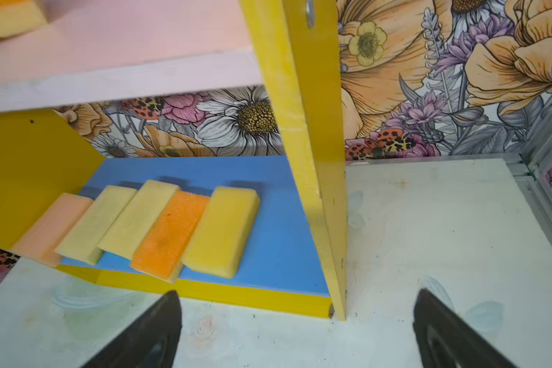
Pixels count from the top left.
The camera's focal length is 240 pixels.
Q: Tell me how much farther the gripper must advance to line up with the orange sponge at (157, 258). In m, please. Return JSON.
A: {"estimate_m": 0.174}
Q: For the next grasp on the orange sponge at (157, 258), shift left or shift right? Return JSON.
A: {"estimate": "left"}
